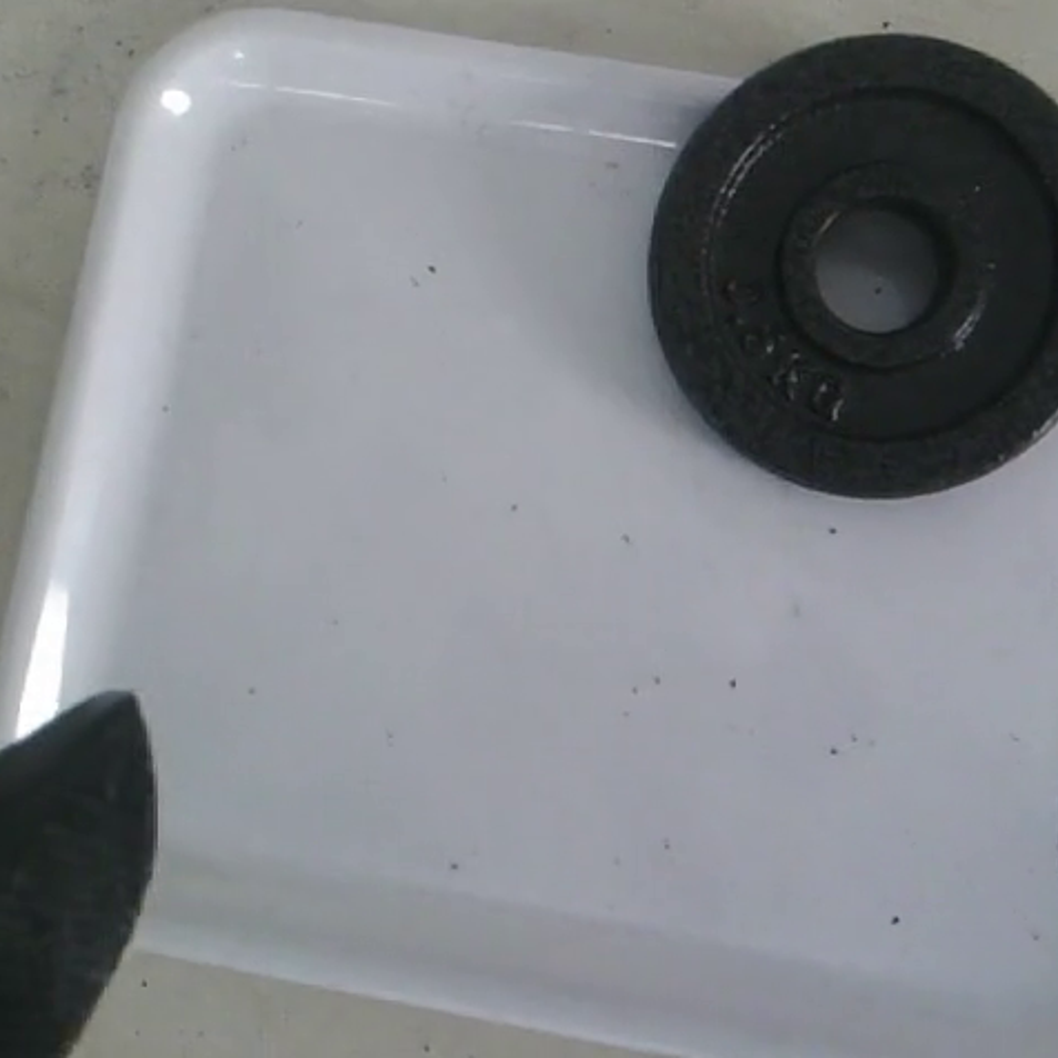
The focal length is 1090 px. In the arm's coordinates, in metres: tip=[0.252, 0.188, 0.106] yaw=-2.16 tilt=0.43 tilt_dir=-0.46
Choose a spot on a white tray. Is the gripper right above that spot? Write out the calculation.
White tray: pixel (476, 550)
Spot straight below the gripper: (641, 671)
Offset right in the image ≈ -0.035 m
Offset up in the image ≈ 0.024 m
Image right, in the arm's axes = (cos(yaw), sin(yaw)) = (cos(-2.16), sin(-2.16)) = (-0.556, -0.831)
Image up, in the arm's axes = (-sin(yaw), cos(yaw)) = (0.831, -0.556)
Move = offset right * image right + offset up * image up = -0.035 * (-0.556, -0.831) + 0.024 * (0.831, -0.556) = (0.039, 0.016) m
New position = tip + move = (0.252, 0.188) + (0.039, 0.016) = (0.291, 0.204) m
Length of the move = sqrt(0.039^2 + 0.016^2) = 0.042 m
Lined up (within 0.02 m)? 0.042 >= 0.02, so no
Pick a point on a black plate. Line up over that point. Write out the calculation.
Black plate: pixel (885, 263)
Spot straight below the gripper: (641, 671)
Offset right in the image ≈ 0.048 m
Offset up in the image ≈ 0.083 m
Image right, in the arm's axes = (cos(yaw), sin(yaw)) = (cos(-2.16), sin(-2.16)) = (-0.556, -0.831)
Image up, in the arm's axes = (-sin(yaw), cos(yaw)) = (0.831, -0.556)
Move = offset right * image right + offset up * image up = 0.048 * (-0.556, -0.831) + 0.083 * (0.831, -0.556) = (0.042, -0.086) m
New position = tip + move = (0.252, 0.188) + (0.042, -0.086) = (0.294, 0.102) m
Length of the move = sqrt(0.042^2 + (-0.086)^2) = 0.096 m
Lined up to begin with (within 0.02 m)? 0.096 >= 0.02, so no
